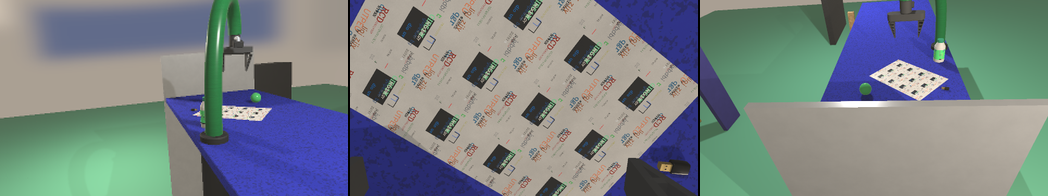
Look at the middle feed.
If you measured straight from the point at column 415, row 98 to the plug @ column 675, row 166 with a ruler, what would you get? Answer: 266mm
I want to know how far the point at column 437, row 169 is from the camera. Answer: 324mm
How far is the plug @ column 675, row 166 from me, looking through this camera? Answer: 320mm
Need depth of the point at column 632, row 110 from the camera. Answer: 308mm
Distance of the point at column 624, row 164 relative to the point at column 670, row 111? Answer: 71mm
